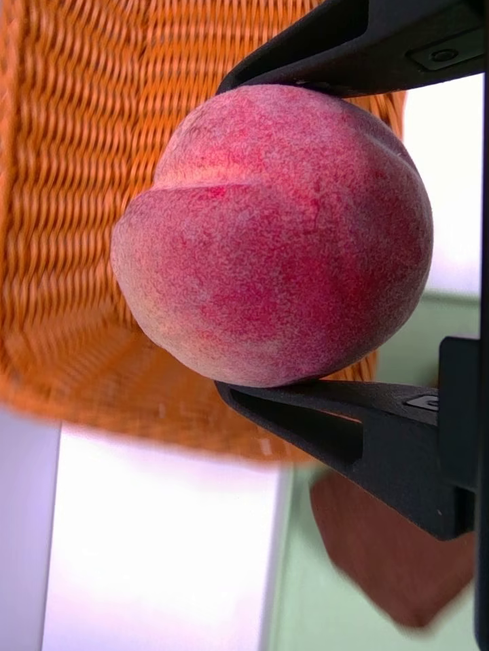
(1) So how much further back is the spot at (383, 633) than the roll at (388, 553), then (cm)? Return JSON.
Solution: {"value_cm": 7.1}
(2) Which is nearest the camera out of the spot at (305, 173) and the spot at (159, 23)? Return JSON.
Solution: {"value": "spot at (305, 173)"}
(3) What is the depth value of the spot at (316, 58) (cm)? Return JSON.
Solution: {"value_cm": 8.1}
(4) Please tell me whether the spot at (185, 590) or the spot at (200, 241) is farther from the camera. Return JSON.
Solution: {"value": "spot at (185, 590)"}
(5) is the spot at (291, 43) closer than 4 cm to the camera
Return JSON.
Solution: {"value": false}
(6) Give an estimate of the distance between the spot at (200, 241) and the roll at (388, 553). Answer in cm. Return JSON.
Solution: {"value_cm": 20.4}
